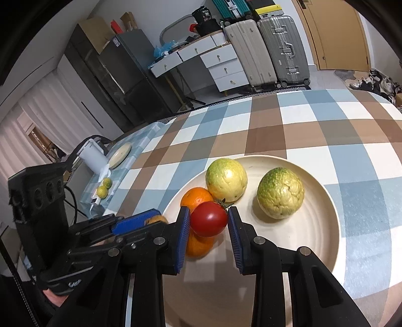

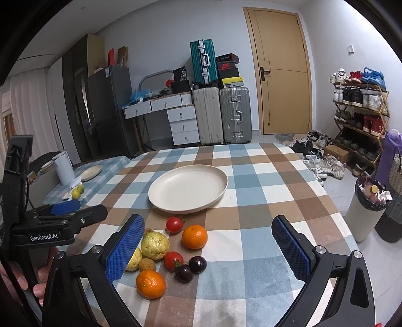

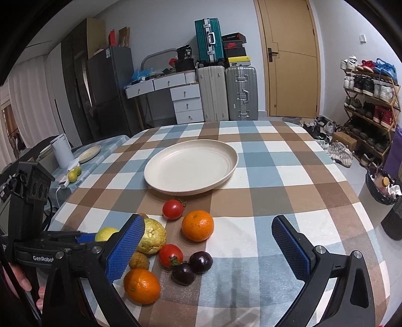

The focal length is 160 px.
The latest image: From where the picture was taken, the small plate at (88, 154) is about 70 centimetres away.
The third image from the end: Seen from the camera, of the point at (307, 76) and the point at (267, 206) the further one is the point at (307, 76).
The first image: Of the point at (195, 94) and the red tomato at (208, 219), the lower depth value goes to the red tomato at (208, 219).
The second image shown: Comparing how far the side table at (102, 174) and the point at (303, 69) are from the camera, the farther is the point at (303, 69).
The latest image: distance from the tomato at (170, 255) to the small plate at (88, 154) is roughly 89 centimetres
